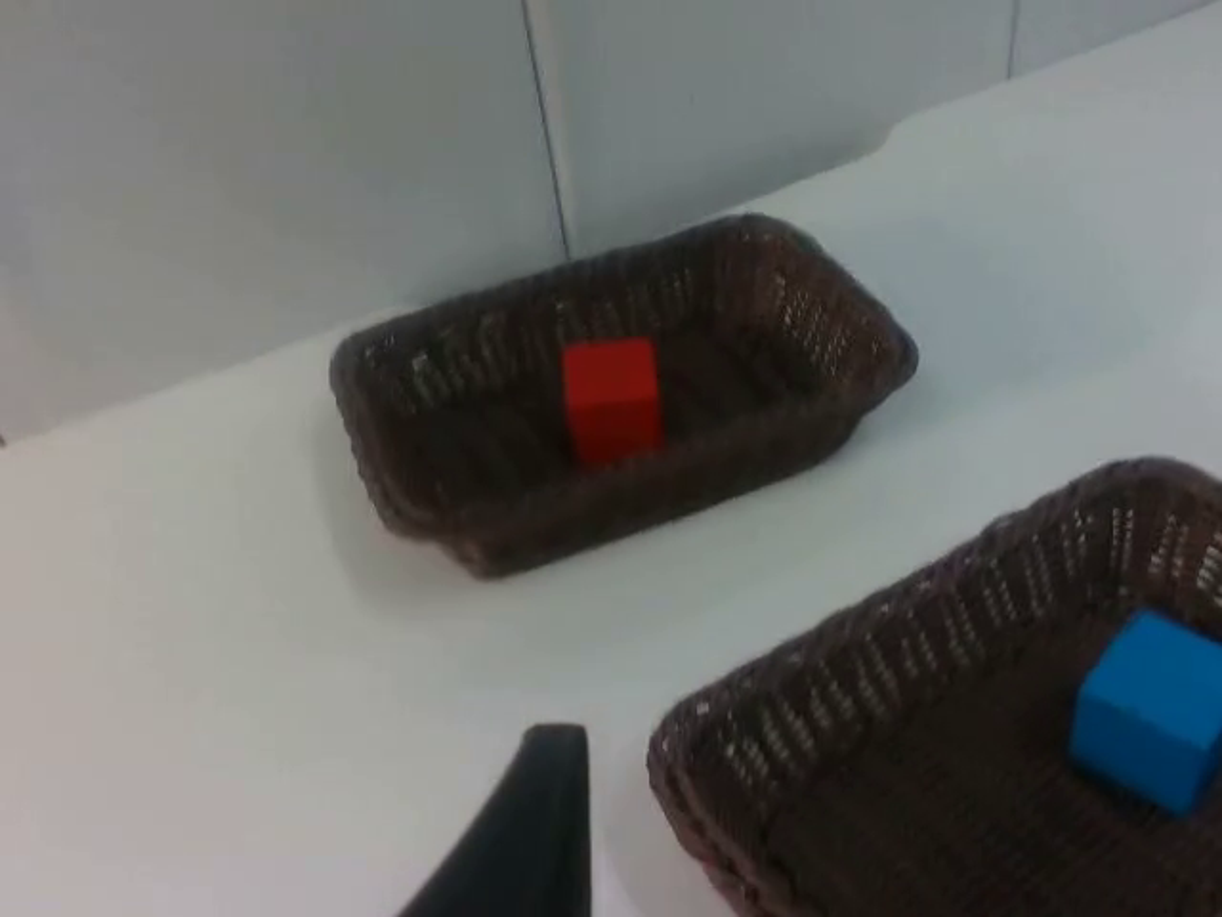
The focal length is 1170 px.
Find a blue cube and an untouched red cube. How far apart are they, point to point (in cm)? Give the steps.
Blue cube: pixel (1148, 717), depth ≈ 44.5 cm
Untouched red cube: pixel (613, 402), depth ≈ 61.0 cm
Offset in the image plane ≈ 24.0 cm
Depth offset = 61.0 - 44.5 = 16.5 cm
Total distance = √(offset in the image plane² + depth offset²) = √(24.0² + 16.5²) = 29.1 cm
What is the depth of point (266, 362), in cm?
78.9
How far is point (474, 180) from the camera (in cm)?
79.1
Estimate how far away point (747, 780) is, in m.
0.479
